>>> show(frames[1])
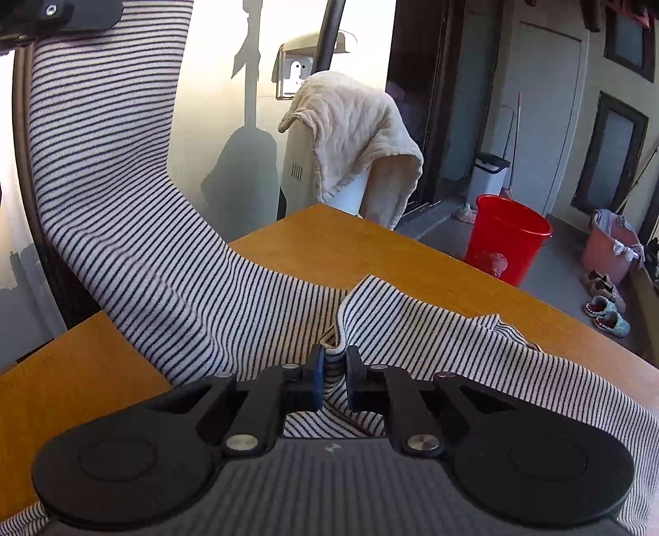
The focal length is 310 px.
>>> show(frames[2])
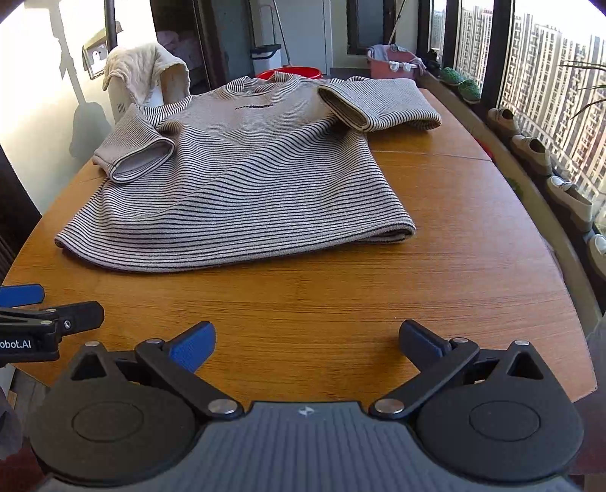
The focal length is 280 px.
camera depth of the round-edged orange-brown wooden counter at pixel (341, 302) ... 16.6 centimeters.
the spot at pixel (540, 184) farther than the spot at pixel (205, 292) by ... 54.4 centimeters.
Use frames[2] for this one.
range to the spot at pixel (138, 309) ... 16.9 centimeters.
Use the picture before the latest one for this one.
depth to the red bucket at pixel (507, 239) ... 96.4 centimeters.
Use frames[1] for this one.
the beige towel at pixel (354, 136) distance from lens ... 36.2 centimeters.
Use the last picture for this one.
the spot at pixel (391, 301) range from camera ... 16.4 centimeters.
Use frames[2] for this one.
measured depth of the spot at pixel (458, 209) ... 21.3 centimeters.
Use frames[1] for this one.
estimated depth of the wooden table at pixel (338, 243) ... 30.5 centimeters.
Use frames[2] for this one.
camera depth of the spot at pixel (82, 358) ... 6.3 centimeters.
